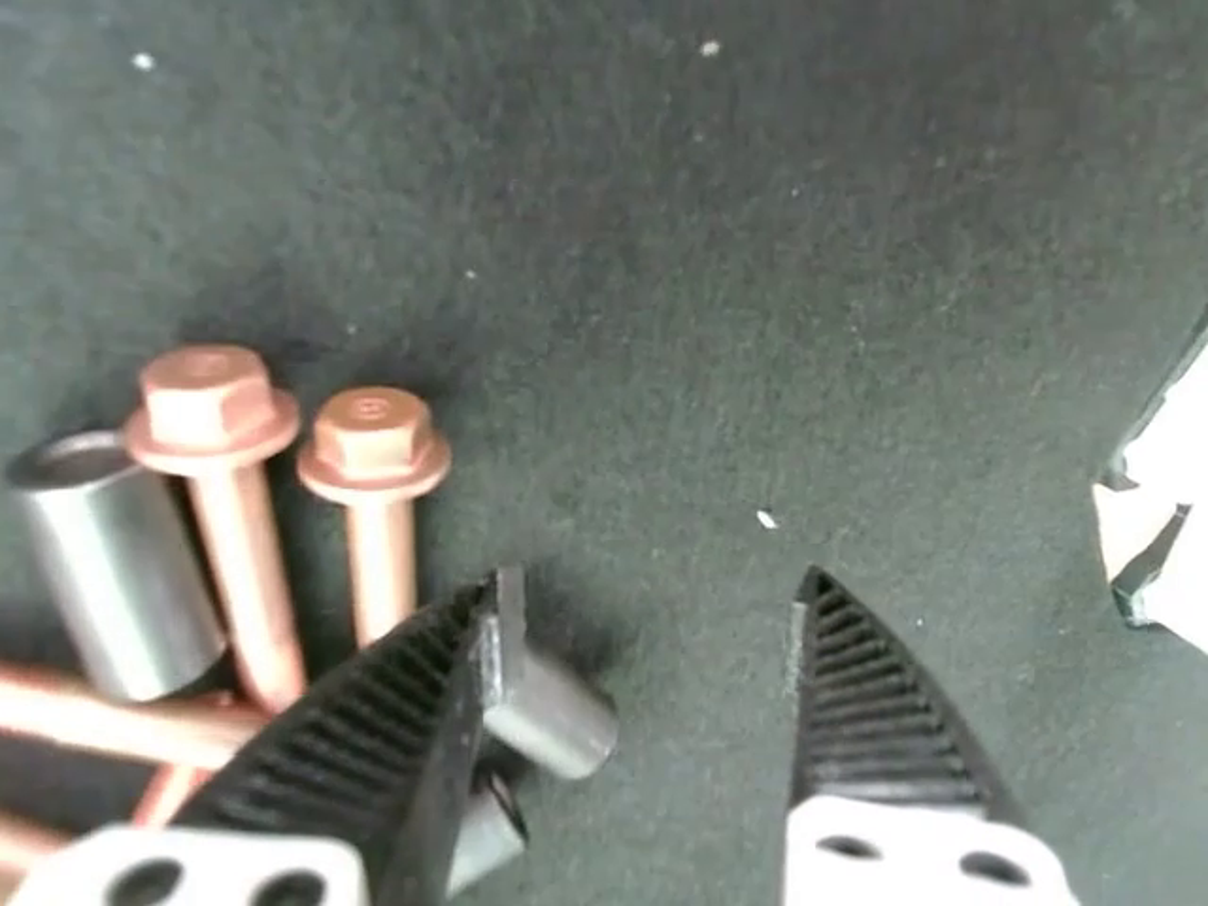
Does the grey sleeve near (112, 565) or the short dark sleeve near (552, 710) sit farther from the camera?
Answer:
The short dark sleeve
